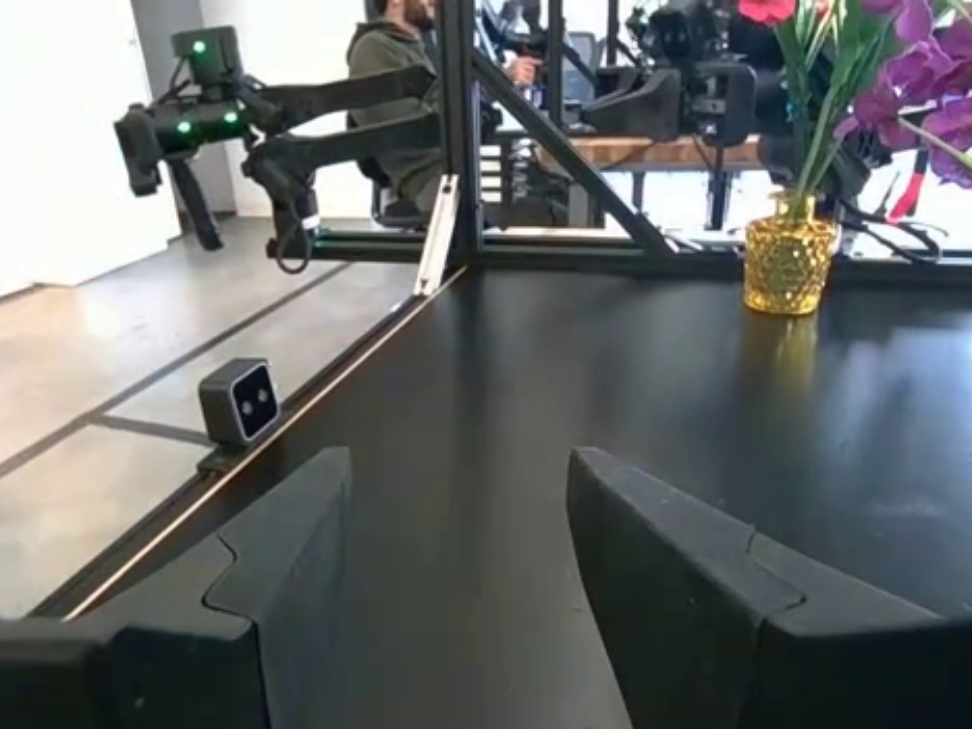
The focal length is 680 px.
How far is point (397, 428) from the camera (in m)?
0.447
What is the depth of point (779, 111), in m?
0.626
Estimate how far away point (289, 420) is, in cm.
48.2
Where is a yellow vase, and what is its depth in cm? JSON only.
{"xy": [792, 239], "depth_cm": 56.8}
